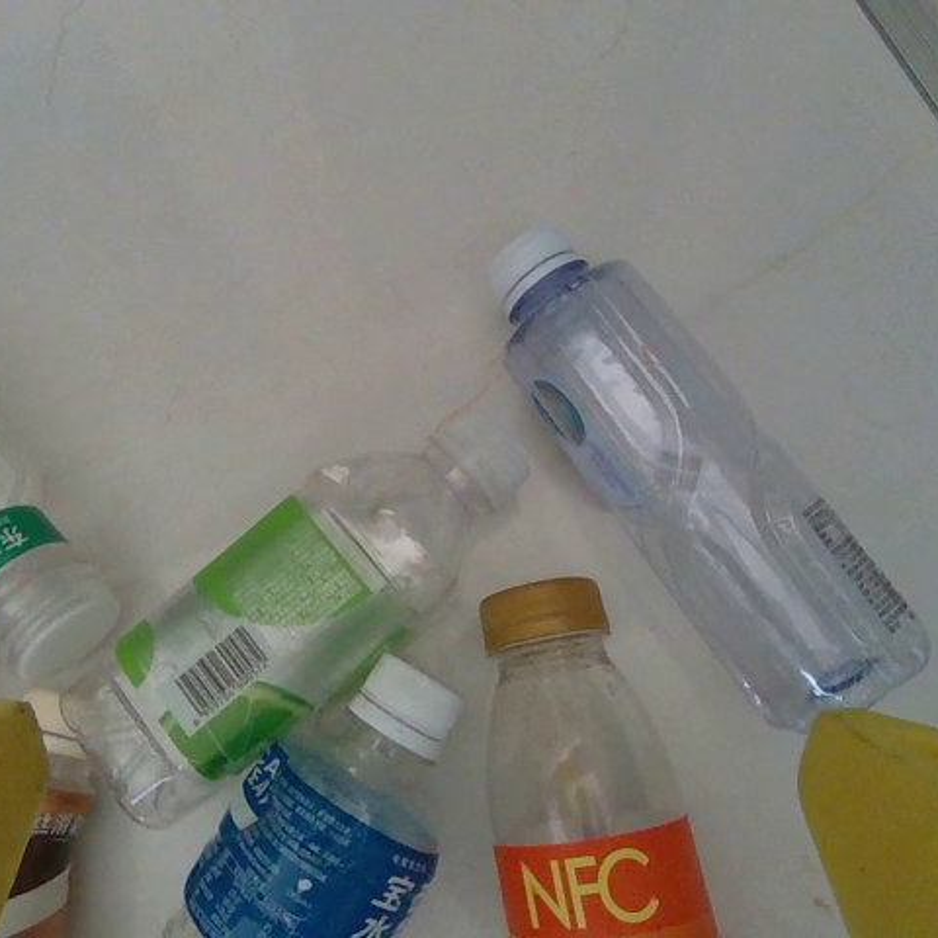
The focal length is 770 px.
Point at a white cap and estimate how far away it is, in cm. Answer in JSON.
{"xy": [536, 266], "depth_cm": 26.1}
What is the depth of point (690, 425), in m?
0.23
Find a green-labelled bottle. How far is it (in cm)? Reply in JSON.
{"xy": [278, 636], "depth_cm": 22.3}
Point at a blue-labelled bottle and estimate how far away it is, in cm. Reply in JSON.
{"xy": [325, 851], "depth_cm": 20.1}
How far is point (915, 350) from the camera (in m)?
0.29
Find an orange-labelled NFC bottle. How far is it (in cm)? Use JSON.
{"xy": [591, 782], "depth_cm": 21.4}
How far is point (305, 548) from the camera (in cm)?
22.9
